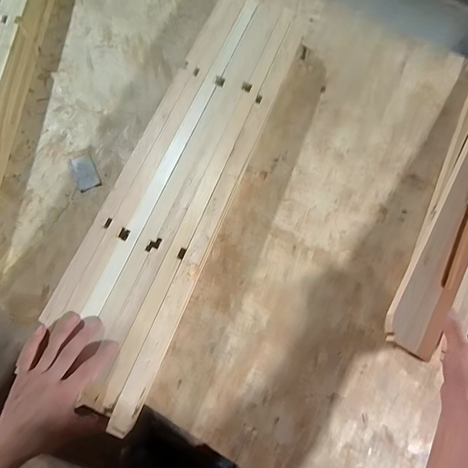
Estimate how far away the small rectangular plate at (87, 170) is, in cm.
62.6
